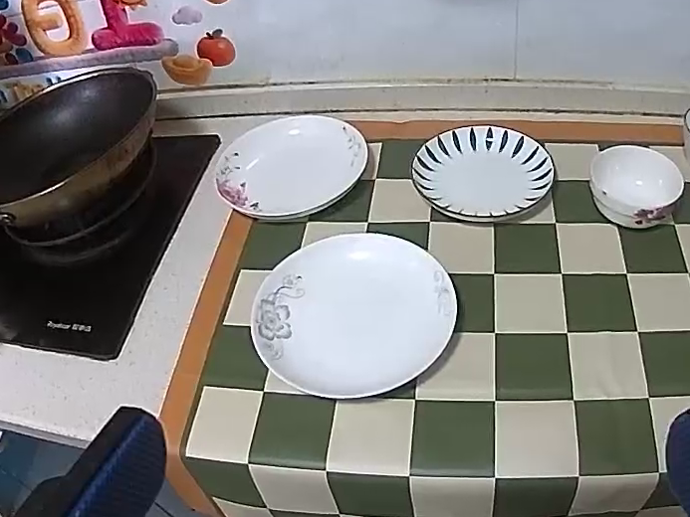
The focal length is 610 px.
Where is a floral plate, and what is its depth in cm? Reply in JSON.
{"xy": [292, 166], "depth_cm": 82.6}
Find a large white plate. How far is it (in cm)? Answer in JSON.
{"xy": [354, 315], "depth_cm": 63.5}
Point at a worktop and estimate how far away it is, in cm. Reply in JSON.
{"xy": [608, 353], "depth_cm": 58.0}
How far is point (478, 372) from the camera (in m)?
0.578
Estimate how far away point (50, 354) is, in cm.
61.2
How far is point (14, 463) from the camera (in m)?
0.690
